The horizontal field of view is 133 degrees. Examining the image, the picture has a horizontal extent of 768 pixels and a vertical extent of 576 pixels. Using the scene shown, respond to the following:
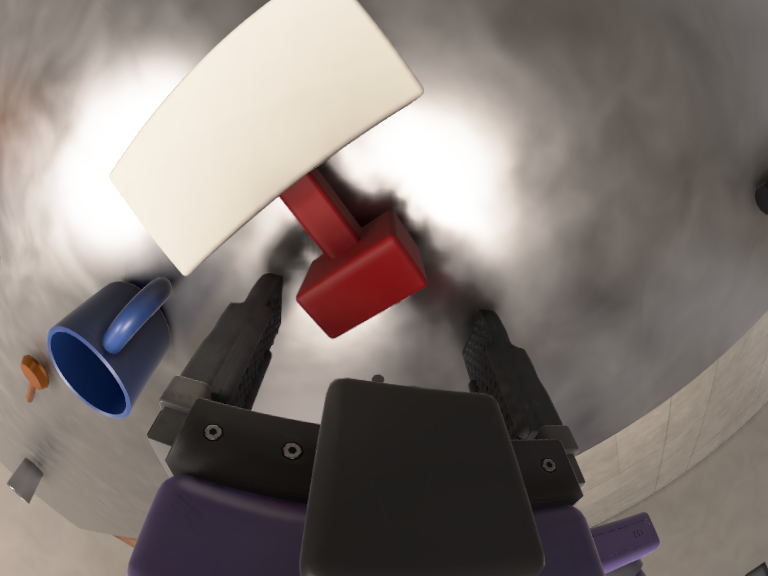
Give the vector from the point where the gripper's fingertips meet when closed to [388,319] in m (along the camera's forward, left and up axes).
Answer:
(0.001, -0.005, -0.001)

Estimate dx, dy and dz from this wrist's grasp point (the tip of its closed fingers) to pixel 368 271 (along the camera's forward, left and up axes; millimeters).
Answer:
(-57, 2, 19)

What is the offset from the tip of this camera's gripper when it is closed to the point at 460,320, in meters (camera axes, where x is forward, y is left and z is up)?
(0.001, -0.040, -0.002)

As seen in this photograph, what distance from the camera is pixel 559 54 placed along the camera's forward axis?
9.9 centimetres

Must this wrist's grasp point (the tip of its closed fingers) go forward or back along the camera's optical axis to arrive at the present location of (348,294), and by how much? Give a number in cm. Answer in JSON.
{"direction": "back", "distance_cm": 5.3}

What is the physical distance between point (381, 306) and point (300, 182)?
0.048m

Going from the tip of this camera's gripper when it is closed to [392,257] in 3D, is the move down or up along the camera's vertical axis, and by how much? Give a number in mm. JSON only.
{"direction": "up", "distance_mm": 23}

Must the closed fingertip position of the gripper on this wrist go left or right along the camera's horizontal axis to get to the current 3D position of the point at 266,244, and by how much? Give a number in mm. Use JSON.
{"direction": "left", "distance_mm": 49}

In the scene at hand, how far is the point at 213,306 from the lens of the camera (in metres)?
0.155

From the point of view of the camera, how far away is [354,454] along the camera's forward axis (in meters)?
0.041

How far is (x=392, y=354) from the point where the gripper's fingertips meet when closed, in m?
0.024

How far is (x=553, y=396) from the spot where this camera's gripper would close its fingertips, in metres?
0.131

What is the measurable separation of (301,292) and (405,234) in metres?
0.042

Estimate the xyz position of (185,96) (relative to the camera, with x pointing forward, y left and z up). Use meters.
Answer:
(0.074, 0.059, 0.057)

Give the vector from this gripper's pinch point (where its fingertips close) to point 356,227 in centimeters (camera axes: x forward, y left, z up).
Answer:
(-4.2, 0.7, 3.5)

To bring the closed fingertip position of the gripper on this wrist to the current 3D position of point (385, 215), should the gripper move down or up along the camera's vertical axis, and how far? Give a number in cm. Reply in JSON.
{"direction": "up", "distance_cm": 4.0}

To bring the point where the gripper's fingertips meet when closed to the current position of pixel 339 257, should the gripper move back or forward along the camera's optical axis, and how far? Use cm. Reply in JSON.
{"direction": "back", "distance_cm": 4.7}

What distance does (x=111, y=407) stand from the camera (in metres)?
0.129

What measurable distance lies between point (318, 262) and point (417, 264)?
0.041 metres

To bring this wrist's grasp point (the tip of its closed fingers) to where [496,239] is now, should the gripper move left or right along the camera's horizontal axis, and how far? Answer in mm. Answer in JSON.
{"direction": "right", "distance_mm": 52}
